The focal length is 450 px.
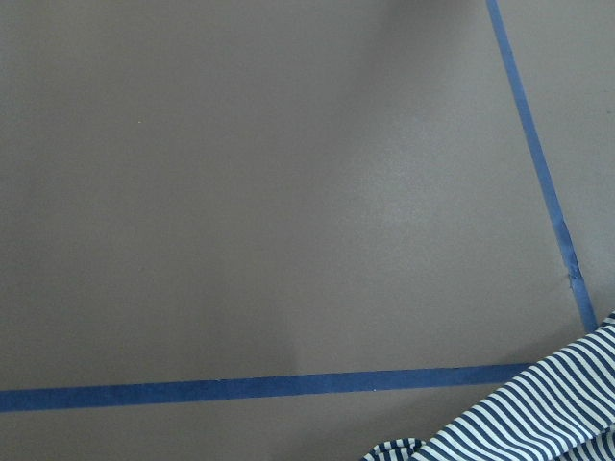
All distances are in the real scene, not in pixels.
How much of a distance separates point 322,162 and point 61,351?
0.183m

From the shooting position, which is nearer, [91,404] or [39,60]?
[91,404]

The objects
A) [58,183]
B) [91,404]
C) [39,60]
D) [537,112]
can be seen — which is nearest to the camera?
[91,404]

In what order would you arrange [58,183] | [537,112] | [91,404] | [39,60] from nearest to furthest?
[91,404] → [58,183] → [39,60] → [537,112]

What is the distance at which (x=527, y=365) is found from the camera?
258 millimetres

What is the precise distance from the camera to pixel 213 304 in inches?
9.68

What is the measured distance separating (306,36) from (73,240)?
0.699 feet

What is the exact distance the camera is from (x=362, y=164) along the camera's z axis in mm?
294

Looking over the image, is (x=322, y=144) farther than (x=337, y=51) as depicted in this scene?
No

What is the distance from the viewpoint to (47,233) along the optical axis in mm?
248

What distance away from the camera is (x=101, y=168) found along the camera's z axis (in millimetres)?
268

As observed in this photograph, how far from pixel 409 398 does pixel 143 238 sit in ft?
0.565

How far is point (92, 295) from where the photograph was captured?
239 mm

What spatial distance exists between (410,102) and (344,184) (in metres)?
0.087

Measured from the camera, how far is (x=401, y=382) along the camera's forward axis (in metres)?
0.244

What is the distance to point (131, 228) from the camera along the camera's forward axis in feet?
0.841

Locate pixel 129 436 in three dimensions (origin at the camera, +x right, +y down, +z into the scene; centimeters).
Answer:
(-8.7, 9.9, 21.6)

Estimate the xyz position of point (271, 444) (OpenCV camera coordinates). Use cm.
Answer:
(-1.8, 10.6, 22.4)

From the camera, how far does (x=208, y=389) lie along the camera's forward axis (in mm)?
230

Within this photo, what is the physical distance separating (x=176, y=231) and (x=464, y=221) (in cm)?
18.0

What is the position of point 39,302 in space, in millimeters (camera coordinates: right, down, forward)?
(-141, 36, 234)

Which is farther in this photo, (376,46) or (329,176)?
(376,46)

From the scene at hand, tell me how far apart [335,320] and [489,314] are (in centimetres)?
9.4
